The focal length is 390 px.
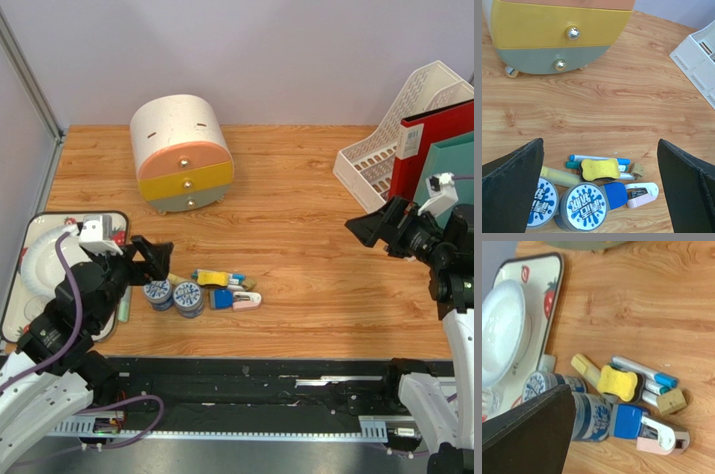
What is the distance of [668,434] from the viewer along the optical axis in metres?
0.43

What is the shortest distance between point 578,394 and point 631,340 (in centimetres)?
10.3

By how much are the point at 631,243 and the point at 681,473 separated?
0.35 meters

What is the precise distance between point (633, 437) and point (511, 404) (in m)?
0.34

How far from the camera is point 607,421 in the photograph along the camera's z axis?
1.753 feet

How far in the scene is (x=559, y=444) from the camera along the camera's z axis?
138 millimetres

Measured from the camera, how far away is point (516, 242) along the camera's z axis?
3.077 feet

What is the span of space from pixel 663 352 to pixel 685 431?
0.363ft

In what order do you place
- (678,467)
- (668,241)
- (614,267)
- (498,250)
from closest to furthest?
(678,467), (668,241), (614,267), (498,250)

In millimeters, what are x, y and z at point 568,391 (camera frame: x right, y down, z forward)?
(-10, 12, 149)

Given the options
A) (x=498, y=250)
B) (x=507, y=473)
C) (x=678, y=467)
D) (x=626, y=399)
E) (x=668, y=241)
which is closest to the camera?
(x=507, y=473)

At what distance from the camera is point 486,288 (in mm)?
947

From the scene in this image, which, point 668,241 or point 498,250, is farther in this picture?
point 498,250

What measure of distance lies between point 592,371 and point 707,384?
0.659 feet

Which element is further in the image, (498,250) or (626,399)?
(498,250)

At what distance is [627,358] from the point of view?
1.786 ft

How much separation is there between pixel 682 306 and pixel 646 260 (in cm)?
11.3

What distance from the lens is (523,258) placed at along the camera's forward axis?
84.2cm

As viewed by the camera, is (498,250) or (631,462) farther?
(498,250)

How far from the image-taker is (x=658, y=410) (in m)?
0.48

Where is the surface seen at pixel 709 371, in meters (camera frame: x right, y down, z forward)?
(0.127, 0.016, 0.436)

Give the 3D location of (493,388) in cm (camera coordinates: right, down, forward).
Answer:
(-19.2, 5.8, 80.9)

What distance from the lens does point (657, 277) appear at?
1.760 ft
